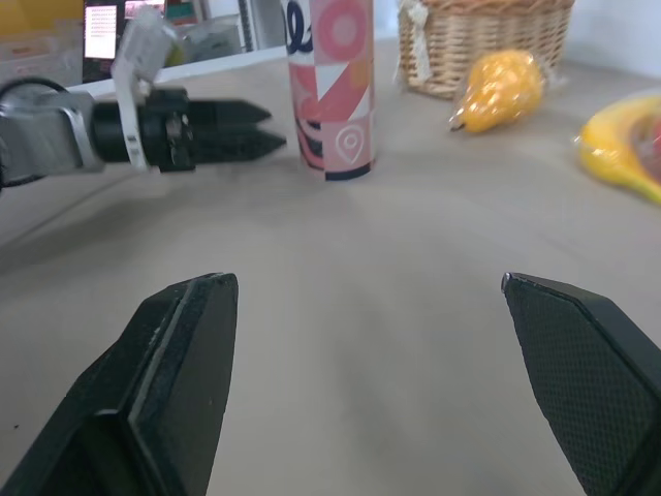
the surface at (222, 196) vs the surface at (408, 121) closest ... the surface at (222, 196)
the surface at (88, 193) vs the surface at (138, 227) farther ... the surface at (88, 193)
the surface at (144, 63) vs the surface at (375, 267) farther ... the surface at (144, 63)
